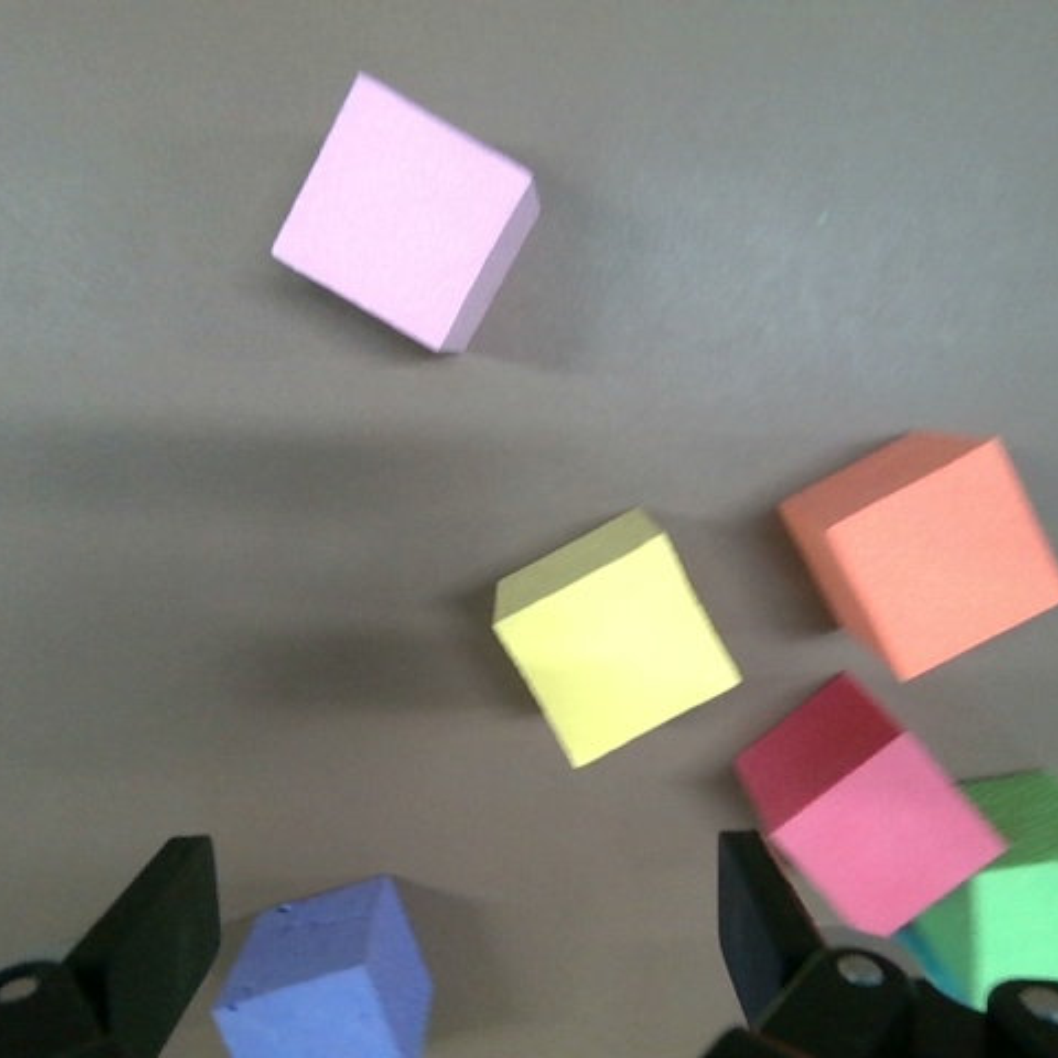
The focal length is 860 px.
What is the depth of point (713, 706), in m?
0.35
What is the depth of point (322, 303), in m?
0.32
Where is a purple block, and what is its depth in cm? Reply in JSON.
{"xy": [325, 979], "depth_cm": 31.4}
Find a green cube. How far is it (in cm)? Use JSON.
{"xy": [1039, 893], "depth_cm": 30.0}
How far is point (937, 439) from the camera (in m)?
0.30
